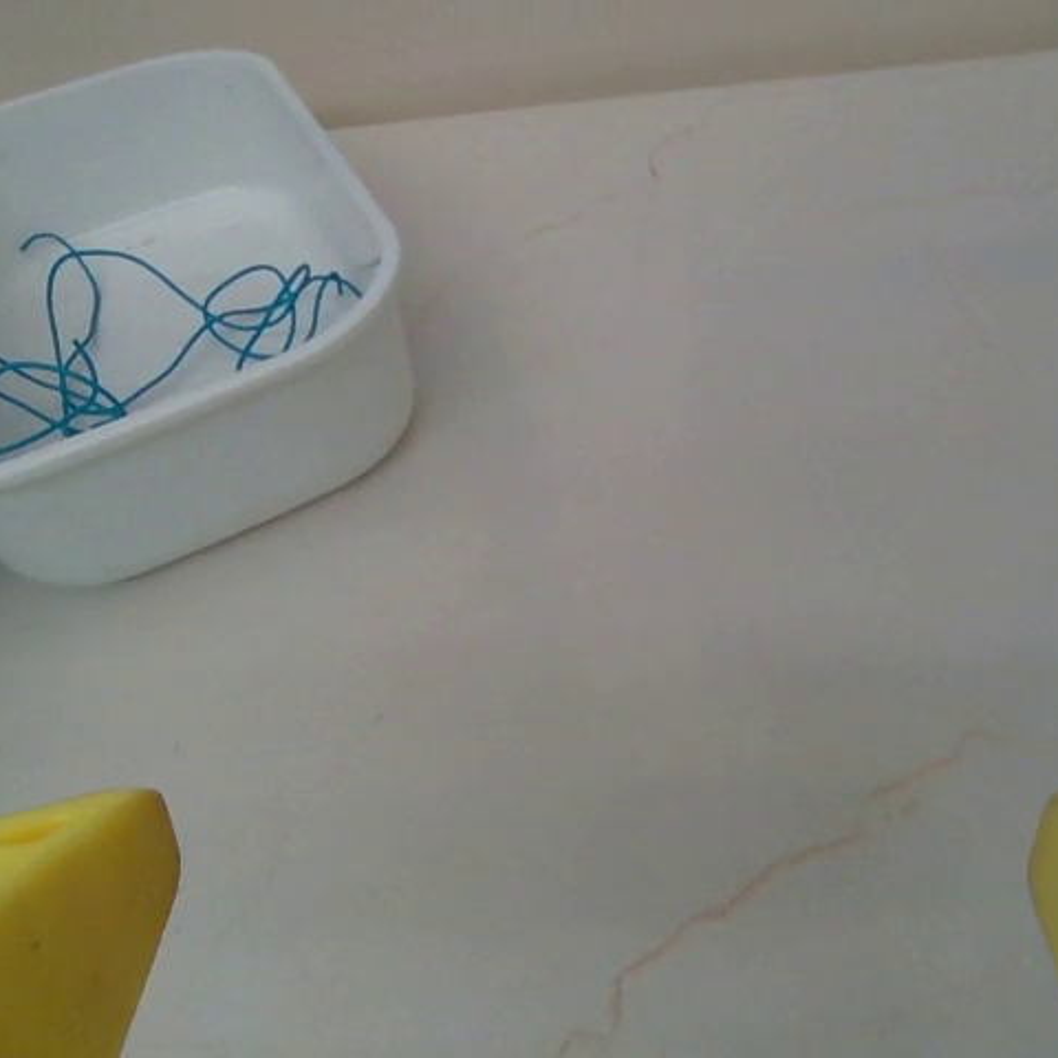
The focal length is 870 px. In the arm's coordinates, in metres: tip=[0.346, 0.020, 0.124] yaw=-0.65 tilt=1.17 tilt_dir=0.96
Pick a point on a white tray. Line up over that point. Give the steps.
White tray: at (221, 474)
Where the gripper would land: (649, 1039)
Offset right in the image ≈ -0.118 m
Offset up in the image ≈ 0.137 m
Image right, in the arm's axes = (cos(yaw), sin(yaw)) = (cos(-0.65), sin(-0.65)) = (0.796, -0.605)
Image up, in the arm's axes = (-sin(yaw), cos(yaw)) = (0.605, 0.796)
Move = offset right × image right + offset up × image up = -0.118 × (0.796, -0.605) + 0.137 × (0.605, 0.796) = (-0.011, 0.180) m
Goal = tip + move = (0.346, 0.020) + (-0.011, 0.180) = (0.335, 0.200) m
Distance to move = √((-0.011)² + 0.180²) = 0.180 m
Lined up already (within 0.02 m)? 0.180 ≥ 0.02, so no
